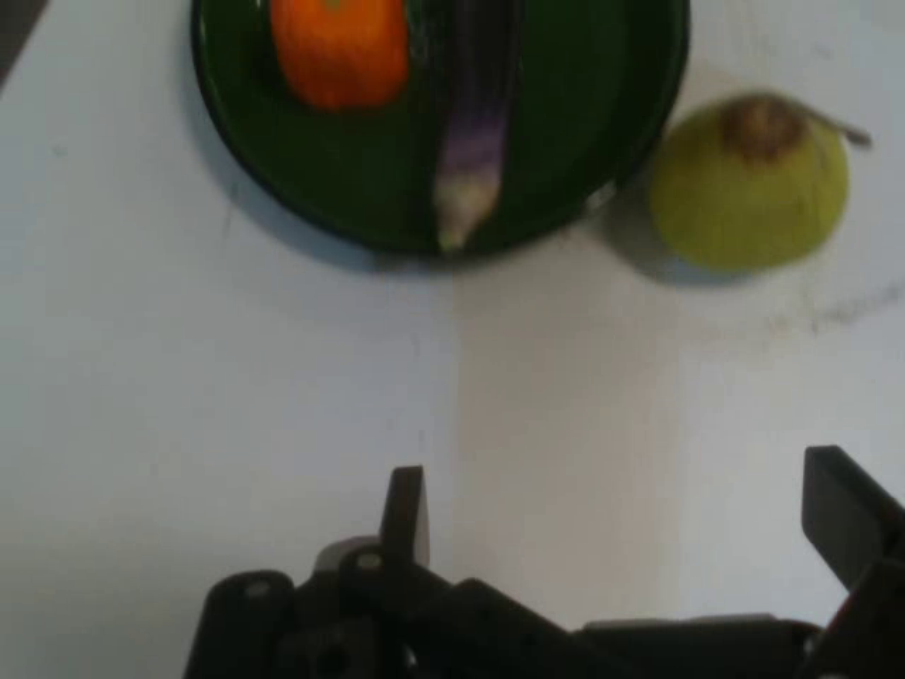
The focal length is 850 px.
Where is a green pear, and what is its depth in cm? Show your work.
Position in the image: (748, 183)
Edge pixels: (662, 143), (835, 225)
Size in the image = √((835 − 662)² + (225 − 143)²) = 191 px
Real size ≈ 7.6 cm
Distance = focal length × real size ÷ size in the image = 850 × 7.6 ÷ 191 = 33.8 cm
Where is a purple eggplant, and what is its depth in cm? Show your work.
Position in the image: (473, 129)
Edge pixels: (447, 122), (508, 129)
Size in the image = √((508 − 447)² + (129 − 122)²) = 61 px
Real size ≈ 2.6 cm
Distance = focal length × real size ÷ size in the image = 850 × 2.6 ÷ 61 = 36.2 cm
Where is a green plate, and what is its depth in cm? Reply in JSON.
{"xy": [594, 86], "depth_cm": 40.0}
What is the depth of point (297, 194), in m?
0.37
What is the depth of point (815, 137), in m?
0.31
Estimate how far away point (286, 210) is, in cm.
36.7
